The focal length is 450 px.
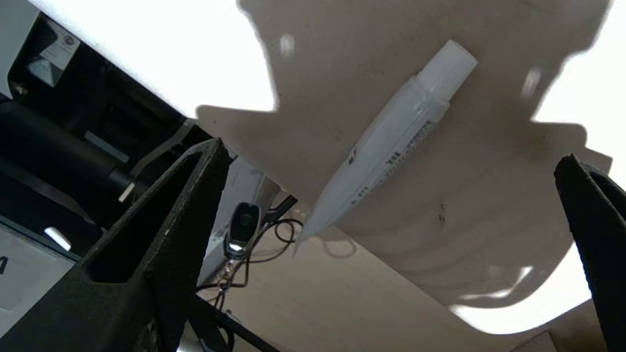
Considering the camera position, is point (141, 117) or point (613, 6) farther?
point (141, 117)

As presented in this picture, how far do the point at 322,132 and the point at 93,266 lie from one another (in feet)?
0.22

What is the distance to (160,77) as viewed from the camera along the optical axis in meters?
0.12

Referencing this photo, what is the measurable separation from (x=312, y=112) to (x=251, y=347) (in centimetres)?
31.2

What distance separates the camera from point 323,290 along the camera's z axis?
1.30 meters

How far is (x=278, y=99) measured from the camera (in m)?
0.12

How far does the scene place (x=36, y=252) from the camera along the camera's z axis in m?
0.32

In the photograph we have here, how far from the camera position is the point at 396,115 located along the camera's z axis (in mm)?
115

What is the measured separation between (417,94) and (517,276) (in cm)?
8.1

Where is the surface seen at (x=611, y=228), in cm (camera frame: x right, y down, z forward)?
(6.3, 1.1, 8.8)

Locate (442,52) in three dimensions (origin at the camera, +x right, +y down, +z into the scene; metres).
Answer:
(0.033, -0.031, 0.108)

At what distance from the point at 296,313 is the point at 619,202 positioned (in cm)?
137.5

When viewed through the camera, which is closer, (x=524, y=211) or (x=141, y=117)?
(x=524, y=211)

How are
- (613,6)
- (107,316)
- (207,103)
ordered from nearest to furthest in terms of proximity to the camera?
(107,316), (613,6), (207,103)

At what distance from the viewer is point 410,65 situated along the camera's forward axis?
11.3 cm

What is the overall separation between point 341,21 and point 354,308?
1.31 meters

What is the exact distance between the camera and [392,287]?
125.6cm

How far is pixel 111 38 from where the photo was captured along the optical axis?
12.0 centimetres

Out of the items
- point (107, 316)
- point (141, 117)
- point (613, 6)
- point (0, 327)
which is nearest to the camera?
point (107, 316)

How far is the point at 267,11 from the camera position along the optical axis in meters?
0.11

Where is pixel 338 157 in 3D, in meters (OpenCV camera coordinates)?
(0.008, -0.006, 0.131)

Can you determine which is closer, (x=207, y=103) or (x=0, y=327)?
(x=207, y=103)
